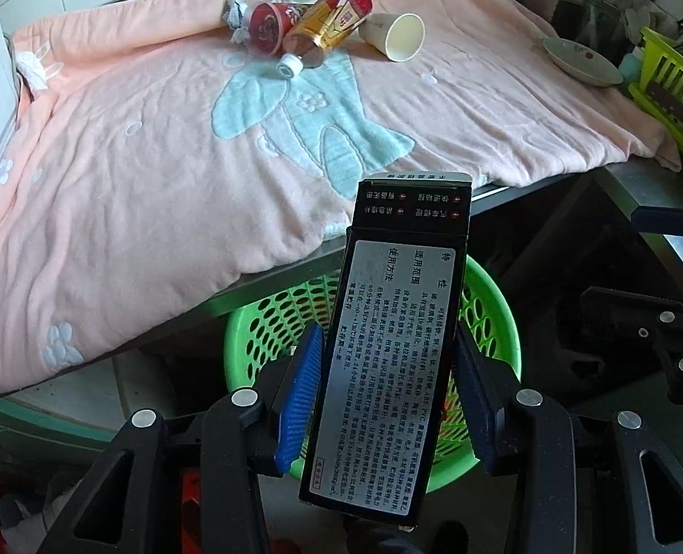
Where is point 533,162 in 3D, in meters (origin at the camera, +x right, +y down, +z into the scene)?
(0.200, -0.119, 0.314)

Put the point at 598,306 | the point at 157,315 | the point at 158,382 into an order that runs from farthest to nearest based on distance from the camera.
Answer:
1. the point at 158,382
2. the point at 157,315
3. the point at 598,306

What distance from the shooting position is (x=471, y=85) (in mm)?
404

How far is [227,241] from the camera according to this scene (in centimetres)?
25.5

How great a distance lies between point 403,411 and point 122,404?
0.638m

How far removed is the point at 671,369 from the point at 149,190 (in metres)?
0.387

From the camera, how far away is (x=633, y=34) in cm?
40.4

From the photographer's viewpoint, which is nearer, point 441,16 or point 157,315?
point 157,315

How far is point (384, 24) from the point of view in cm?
38.1

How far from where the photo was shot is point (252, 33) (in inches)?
16.44

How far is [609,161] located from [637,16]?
495 millimetres

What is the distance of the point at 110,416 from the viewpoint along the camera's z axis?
47.4 cm

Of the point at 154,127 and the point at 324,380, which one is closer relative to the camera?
the point at 324,380

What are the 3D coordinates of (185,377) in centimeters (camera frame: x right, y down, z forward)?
(-41.0, 26.7, 82.6)

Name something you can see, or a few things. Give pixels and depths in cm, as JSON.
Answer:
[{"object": "green basket", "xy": [489, 306], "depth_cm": 33.2}, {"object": "black box", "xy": [384, 357], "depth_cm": 11.2}, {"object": "red cup", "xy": [267, 24], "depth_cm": 39.6}, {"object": "amber bottle", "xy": [330, 24], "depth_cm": 35.9}, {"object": "white paper cup", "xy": [398, 35], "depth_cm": 39.3}]

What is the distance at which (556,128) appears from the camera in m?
0.362

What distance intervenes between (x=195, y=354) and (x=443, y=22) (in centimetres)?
95.1

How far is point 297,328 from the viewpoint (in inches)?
17.51
